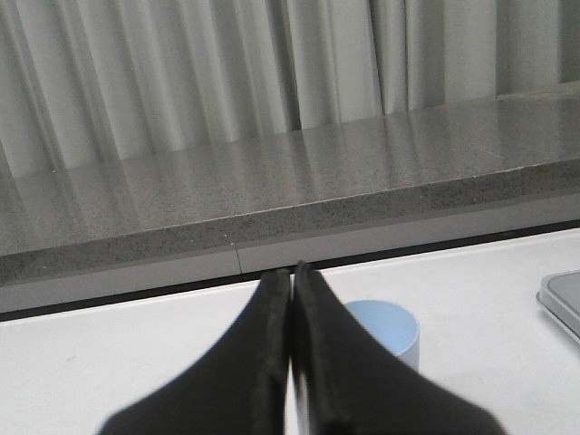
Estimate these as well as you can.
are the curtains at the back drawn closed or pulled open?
drawn closed
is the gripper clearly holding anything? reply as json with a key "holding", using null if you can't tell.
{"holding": null}
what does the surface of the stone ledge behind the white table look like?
it's grey-brown with a fine speckled texture.
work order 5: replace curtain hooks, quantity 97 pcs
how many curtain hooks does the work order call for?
97 pcs
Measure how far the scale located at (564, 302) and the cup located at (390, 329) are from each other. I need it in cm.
around 16.1 cm
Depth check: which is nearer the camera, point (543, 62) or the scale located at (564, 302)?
the scale located at (564, 302)
